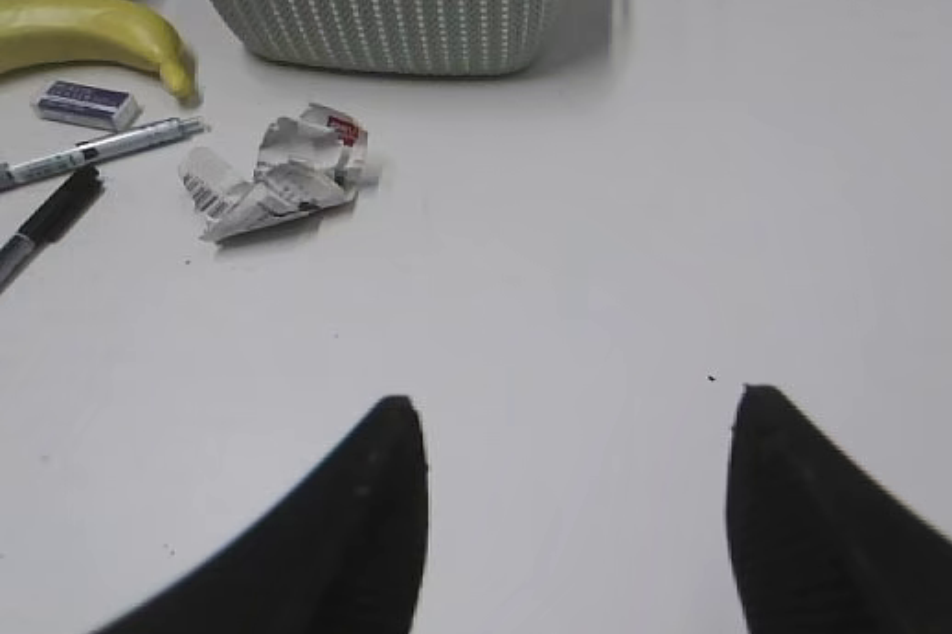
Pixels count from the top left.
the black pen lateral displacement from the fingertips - Left 23.7 centimetres
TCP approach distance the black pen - 32.3 centimetres
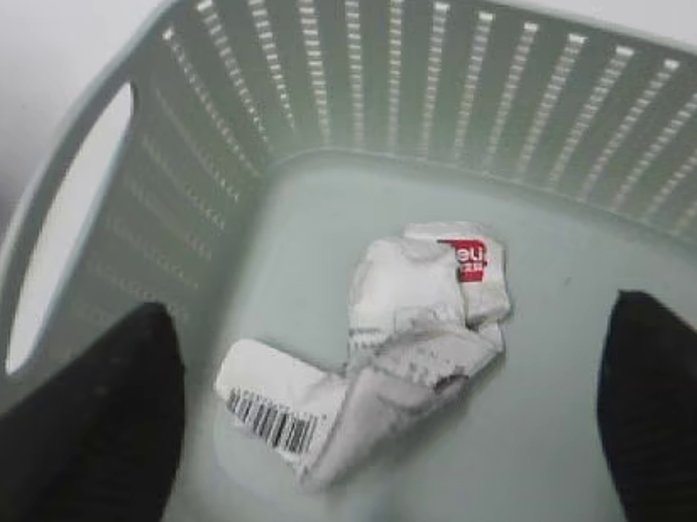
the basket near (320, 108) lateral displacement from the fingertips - Left 1.8 centimetres
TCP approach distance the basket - 11.4 centimetres
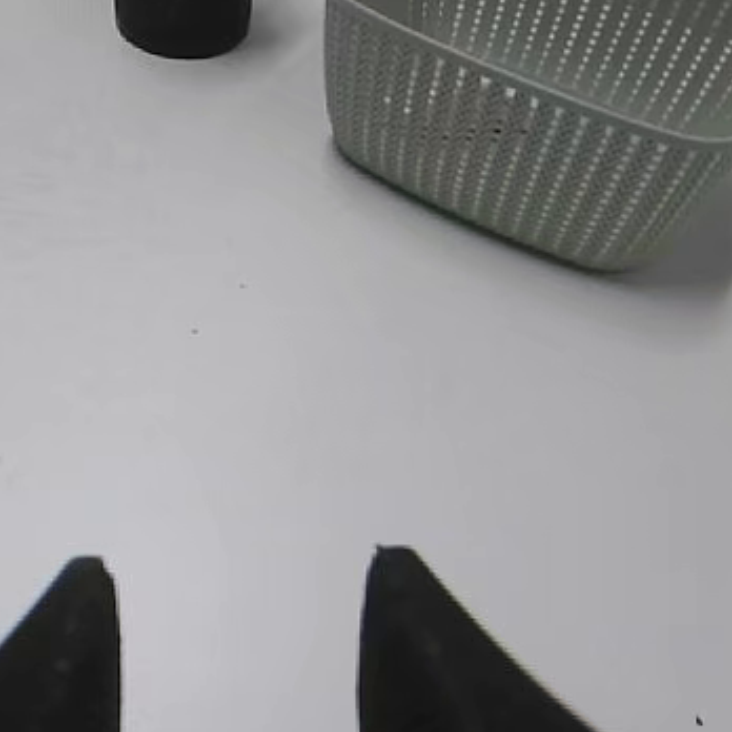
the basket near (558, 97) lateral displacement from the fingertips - Right 13.4 centimetres
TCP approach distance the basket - 33.9 centimetres
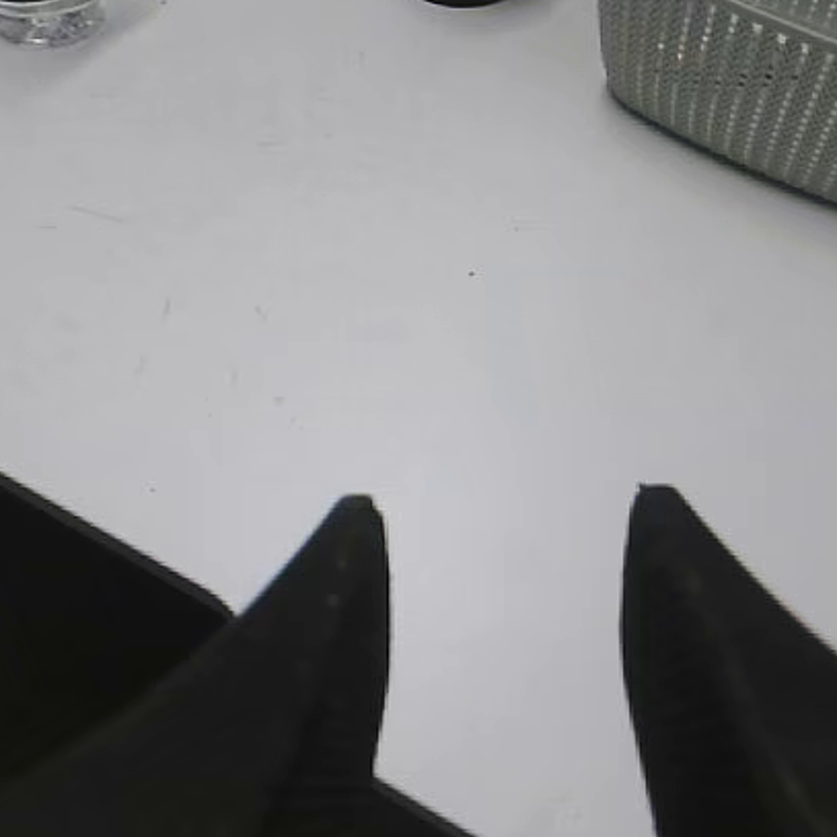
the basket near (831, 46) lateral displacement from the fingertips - Right 14.0 centimetres
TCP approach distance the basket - 33.6 centimetres
